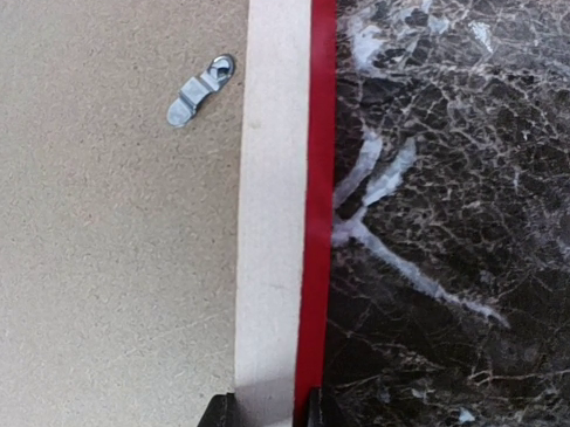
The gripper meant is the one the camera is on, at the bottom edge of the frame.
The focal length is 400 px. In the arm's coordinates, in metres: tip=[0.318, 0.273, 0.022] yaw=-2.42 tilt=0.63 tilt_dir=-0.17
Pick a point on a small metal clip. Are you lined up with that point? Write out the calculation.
Small metal clip: pixel (204, 84)
Going straight down, the gripper lands at: (272, 410)
Error right in the picture ≈ -0.022 m
Error up in the picture ≈ 0.087 m
Picture right, in the arm's axes = (cos(yaw), sin(yaw)) = (cos(-2.42), sin(-2.42)) = (-0.751, -0.661)
Picture up, in the arm's axes = (-sin(yaw), cos(yaw)) = (0.661, -0.751)
Move = error right · picture right + error up · picture up = -0.022 · (-0.751, -0.661) + 0.087 · (0.661, -0.751) = (0.074, -0.051) m
Goal = tip + move = (0.318, 0.273) + (0.074, -0.051) = (0.392, 0.222) m
Length of the move = √(0.074² + (-0.051)²) = 0.090 m
Lined up (within 0.02 m)? 0.090 ≥ 0.02, so no
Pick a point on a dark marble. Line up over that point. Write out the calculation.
Dark marble: pixel (489, 358)
Going straight down, the gripper lands at: (272, 410)
Error right in the picture ≈ 0.052 m
Error up in the picture ≈ 0.015 m
Picture right, in the arm's axes = (cos(yaw), sin(yaw)) = (cos(-2.42), sin(-2.42)) = (-0.751, -0.661)
Picture up, in the arm's axes = (-sin(yaw), cos(yaw)) = (0.661, -0.751)
Move = error right · picture right + error up · picture up = 0.052 · (-0.751, -0.661) + 0.015 · (0.661, -0.751) = (-0.029, -0.046) m
Goal = tip + move = (0.318, 0.273) + (-0.029, -0.046) = (0.289, 0.227) m
Length of the move = √((-0.029)² + (-0.046)²) = 0.054 m
Lined up already (within 0.02 m)? 0.054 ≥ 0.02, so no
